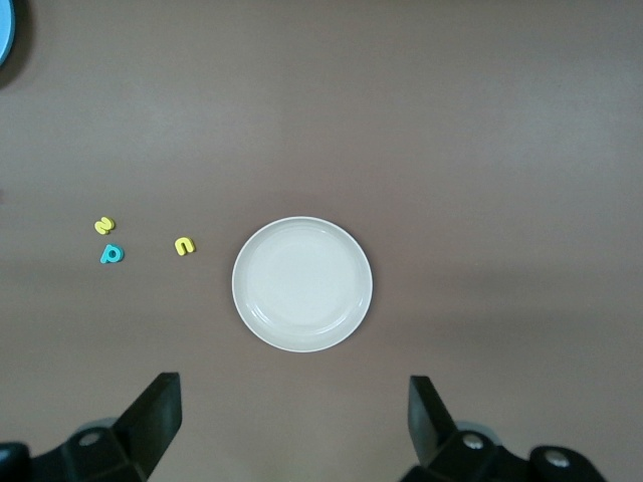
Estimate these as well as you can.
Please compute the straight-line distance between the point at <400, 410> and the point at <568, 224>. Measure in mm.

370 mm

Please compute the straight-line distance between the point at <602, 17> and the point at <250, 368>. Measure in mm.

689 mm

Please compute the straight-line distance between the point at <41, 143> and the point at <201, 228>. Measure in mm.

258 mm

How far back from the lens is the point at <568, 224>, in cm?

54.8 cm

